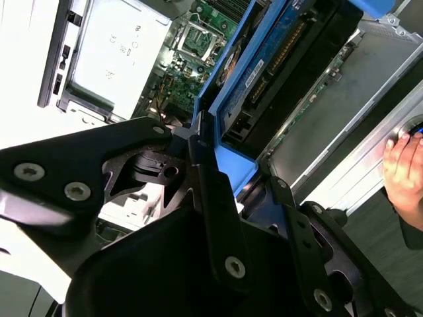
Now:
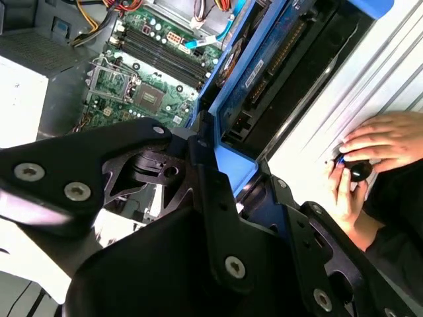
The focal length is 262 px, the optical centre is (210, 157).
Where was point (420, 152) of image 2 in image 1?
out of view
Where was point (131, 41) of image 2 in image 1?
out of view
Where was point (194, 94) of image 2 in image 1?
hidden
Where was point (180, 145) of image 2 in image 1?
on the gripper
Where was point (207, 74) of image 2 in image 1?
hidden
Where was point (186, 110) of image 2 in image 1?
hidden
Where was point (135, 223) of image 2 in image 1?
hidden
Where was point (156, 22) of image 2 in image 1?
out of view
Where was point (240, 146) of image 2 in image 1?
moved
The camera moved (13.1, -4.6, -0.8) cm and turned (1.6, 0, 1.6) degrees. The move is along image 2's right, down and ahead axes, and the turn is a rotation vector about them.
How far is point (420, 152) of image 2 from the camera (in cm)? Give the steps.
Same point in image 1: out of view, so can't triangulate
Depth by eye ≈ 43.5 cm
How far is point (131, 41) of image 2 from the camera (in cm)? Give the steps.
Same point in image 1: out of view, so can't triangulate
Depth by eye ≈ 38.4 cm
